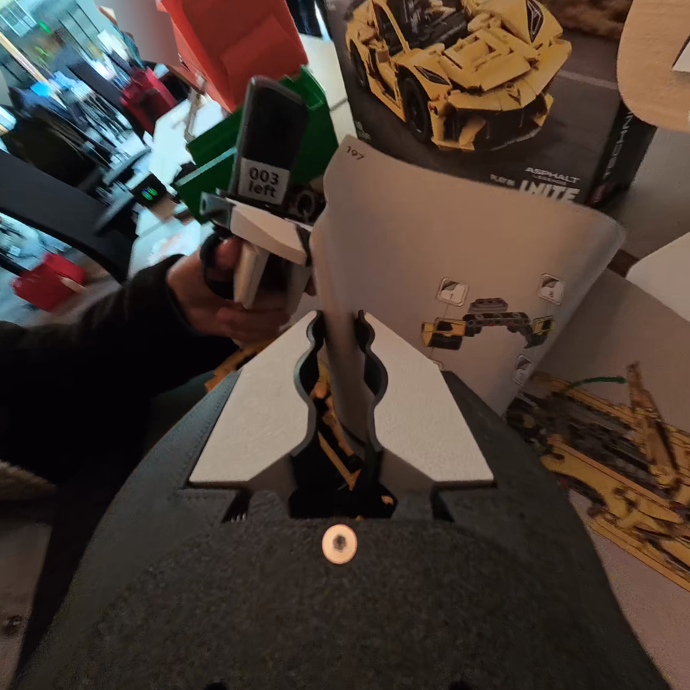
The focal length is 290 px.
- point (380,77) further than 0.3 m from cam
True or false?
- true
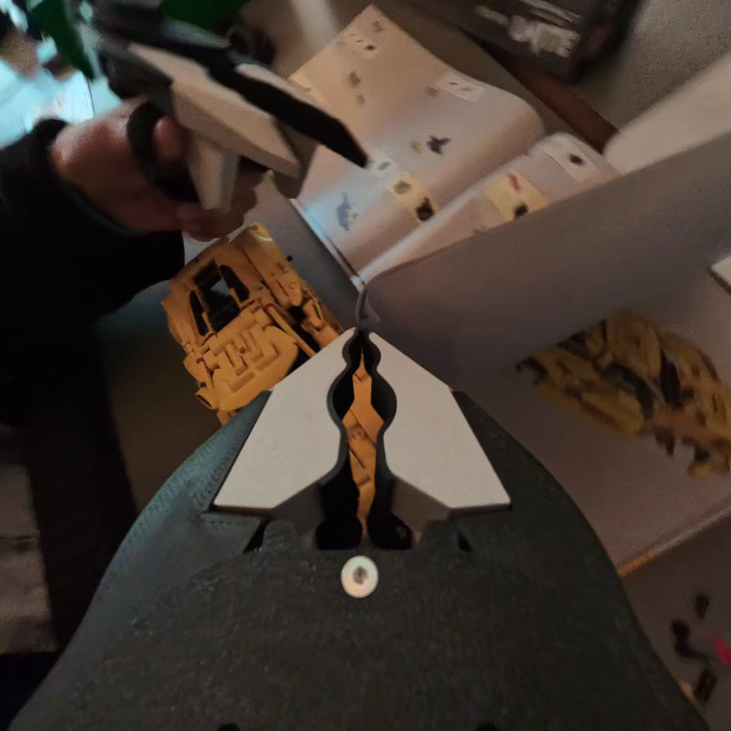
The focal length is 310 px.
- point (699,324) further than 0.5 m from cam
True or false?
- false
